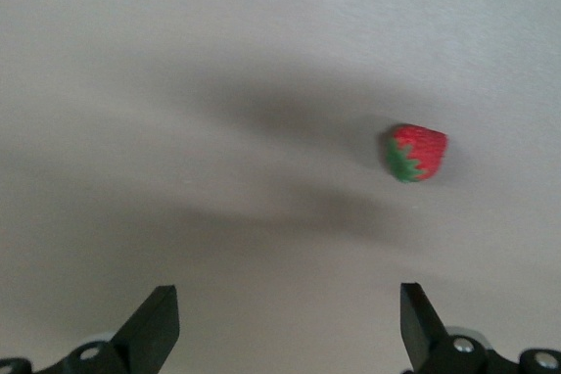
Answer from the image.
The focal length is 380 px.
Operator: left or right of the gripper, the strawberry at (x=415, y=148)?
Robot: Right.
Operator: how much further forward from the jaw tips to the strawberry at (x=415, y=148)
Use cm.
Robot: 4.7 centimetres.
Operator: In the gripper's own coordinates, how far up or down is the strawberry at (x=415, y=148) from its approach axis (cm)?
Robot: 5.7 centimetres up.
